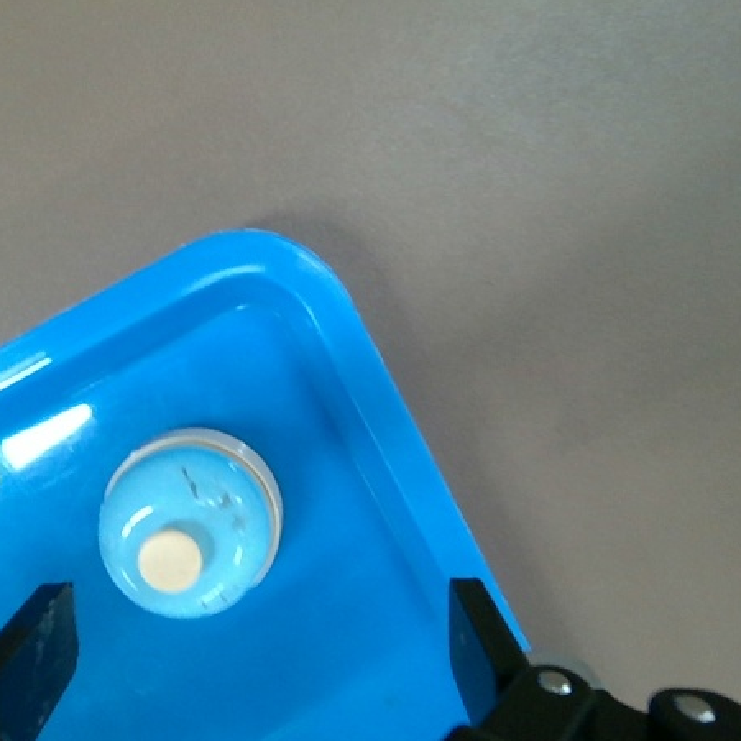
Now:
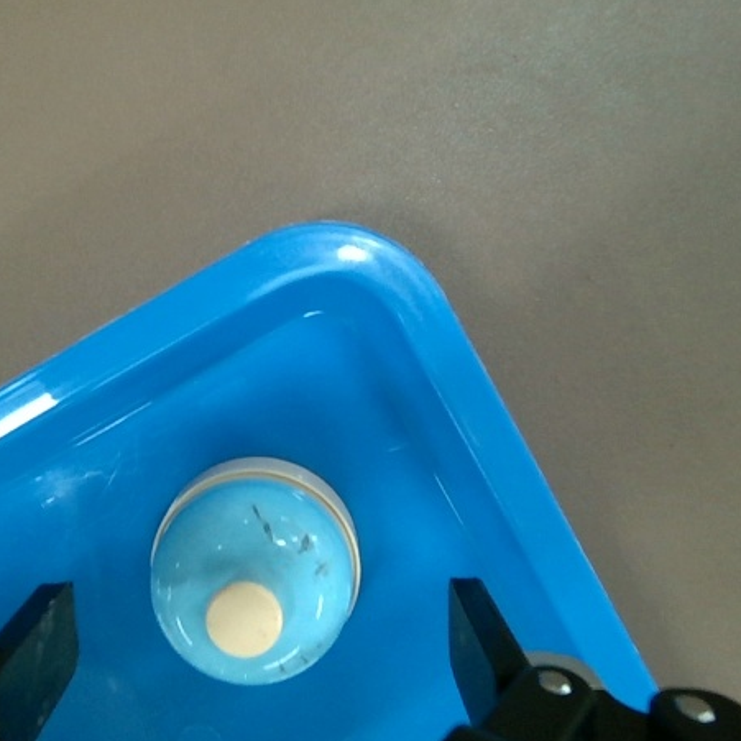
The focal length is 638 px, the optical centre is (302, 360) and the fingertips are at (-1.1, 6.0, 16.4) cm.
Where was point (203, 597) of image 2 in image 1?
[138, 544]
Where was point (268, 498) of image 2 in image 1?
[197, 462]
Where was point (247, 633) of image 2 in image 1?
[172, 573]
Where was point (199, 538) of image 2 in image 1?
[137, 495]
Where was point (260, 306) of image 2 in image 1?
[197, 298]
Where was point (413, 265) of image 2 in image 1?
[324, 270]
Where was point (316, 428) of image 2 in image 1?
[247, 404]
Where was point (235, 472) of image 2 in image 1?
[173, 440]
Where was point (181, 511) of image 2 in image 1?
[126, 472]
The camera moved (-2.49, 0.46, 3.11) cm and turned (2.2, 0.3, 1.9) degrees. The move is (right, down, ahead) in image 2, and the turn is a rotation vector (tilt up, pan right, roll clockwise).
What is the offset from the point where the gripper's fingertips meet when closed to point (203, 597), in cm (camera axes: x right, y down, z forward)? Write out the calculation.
Match in image 1: (138, 544)
Lens distortion: small
Without the rotation = (138, 544) rotated by (-2.2, -0.3, -1.9) degrees = (139, 577)
Disparity in x = 139 - 203 = -64 px
Pixels from centre = 139 - 302 = -163 px
Depth = (focal length * move right - pixels from centre * move ahead) / disparity = (638 * (-2.49) - (-163) * 3.11) / (-64) = (-1588.62 - (-506.93)) / (-64) = -1081.69 / (-64) = 16.9 cm
Right of the camera = (x - centre x) * depth / focal length = (203 - 302) * 16.9 / 638 = -2.6 cm
Down from the camera = (y - centre y) * depth / focal length = (597 - 360) * 16.9 / 638 = 6.3 cm
Offset = (right, down, depth) - fingertips = (-2.6, 6.3, 16.9) - (-1.1, 6.0, 16.4) = (-1.5, 0.3, 0.5) cm
Is that point where the fingertips would close? yes
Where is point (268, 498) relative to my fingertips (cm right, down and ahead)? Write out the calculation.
Match in image 1: (197, 462)
Lens distortion: small
Without the rotation = (197, 462) rotated by (-2.2, -0.3, -1.9) degrees = (197, 491)
Disparity in x = 197 - 268 = -71 px
Pixels from centre = 197 - 302 = -105 px
Depth = (focal length * move right - pixels from centre * move ahead) / disparity = (638 * (-2.49) - (-105) * 3.11) / (-71) = (-1588.62 - (-326.55)) / (-71) = -1262.07 / (-71) = 17.8 cm
Right of the camera = (x - centre x) * depth / focal length = (268 - 302) * 17.8 / 638 = -0.9 cm
Down from the camera = (y - centre y) * depth / focal length = (498 - 360) * 17.8 / 638 = 3.9 cm
Offset = (right, down, depth) - fingertips = (-0.9, 3.9, 17.8) - (-1.1, 6.0, 16.4) = (0.2, -2.1, 1.4) cm
Is that point where the fingertips would close? no
